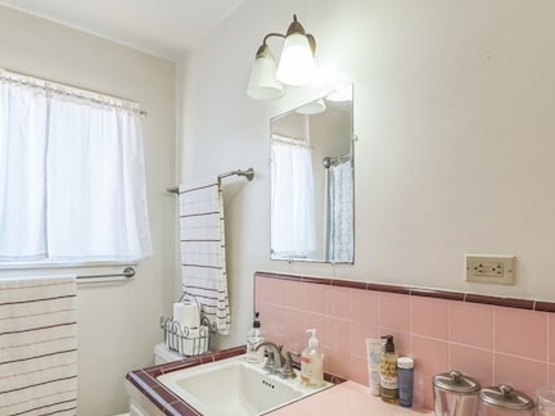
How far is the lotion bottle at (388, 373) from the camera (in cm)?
103.5
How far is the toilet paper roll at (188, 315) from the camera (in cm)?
177.1
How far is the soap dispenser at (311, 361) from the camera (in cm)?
117.8
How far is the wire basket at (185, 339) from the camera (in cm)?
176.6
